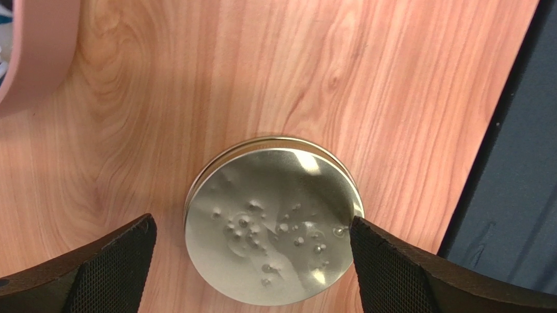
<question>Could you estimate how far the black strip at x=524, y=165 is from the camera?</question>
<answer>157 mm</answer>
<question>Where does the black strip at x=524, y=165 sit, left or right, with respect to the gripper?</question>
<answer>Right</answer>
<question>whats the distance to the round metal lid at x=274, y=225 from the gripper fingers</question>
<answer>10 mm</answer>
